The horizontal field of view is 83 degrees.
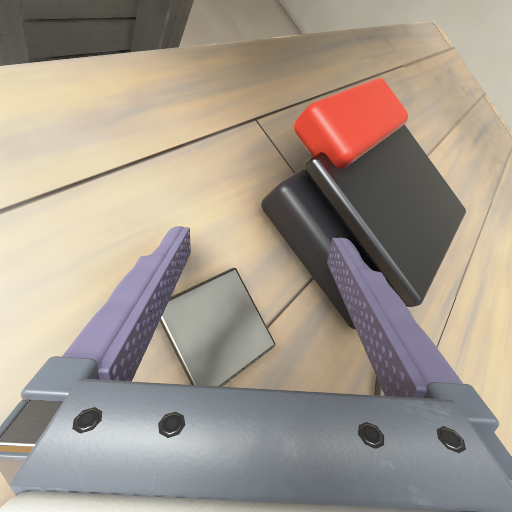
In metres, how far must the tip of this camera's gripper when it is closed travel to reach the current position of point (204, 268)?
0.044

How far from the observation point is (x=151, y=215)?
0.598ft

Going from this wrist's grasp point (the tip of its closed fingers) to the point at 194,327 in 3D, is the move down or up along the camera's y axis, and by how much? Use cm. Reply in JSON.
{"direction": "down", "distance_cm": 4.8}

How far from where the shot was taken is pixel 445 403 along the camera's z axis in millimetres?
61

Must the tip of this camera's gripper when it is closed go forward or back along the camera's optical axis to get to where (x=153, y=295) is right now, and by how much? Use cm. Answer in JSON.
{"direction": "back", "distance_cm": 6.1}

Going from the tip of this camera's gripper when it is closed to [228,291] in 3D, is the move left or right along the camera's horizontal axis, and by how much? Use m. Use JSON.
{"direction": "left", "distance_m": 0.020}

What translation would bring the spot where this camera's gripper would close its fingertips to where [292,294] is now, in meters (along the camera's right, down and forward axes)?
(0.025, 0.035, 0.049)

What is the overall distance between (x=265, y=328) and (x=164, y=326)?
0.214 ft

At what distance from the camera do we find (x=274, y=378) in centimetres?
18.8

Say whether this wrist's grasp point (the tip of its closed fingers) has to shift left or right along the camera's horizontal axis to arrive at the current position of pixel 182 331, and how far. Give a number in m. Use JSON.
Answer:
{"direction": "left", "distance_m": 0.044}

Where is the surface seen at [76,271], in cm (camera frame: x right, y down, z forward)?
(-9.4, 0.8, 15.2)

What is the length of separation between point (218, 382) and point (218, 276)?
6.3 cm

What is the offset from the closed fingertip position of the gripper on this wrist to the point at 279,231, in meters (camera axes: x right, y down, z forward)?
(0.016, -0.013, 0.056)

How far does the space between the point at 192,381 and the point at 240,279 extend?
68 millimetres

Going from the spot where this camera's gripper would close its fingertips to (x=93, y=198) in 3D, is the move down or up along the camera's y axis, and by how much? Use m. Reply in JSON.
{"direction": "up", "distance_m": 0.027}

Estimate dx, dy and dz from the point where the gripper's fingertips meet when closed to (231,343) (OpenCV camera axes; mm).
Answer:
(-17, 59, 8)

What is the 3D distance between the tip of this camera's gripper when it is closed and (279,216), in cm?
5.4

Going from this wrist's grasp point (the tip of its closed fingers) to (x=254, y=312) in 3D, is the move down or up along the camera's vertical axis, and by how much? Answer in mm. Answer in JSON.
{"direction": "down", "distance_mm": 43}

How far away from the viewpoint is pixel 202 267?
18.8 cm

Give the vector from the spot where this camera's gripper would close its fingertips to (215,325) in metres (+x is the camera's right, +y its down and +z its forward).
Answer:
(-0.027, 0.048, 0.006)
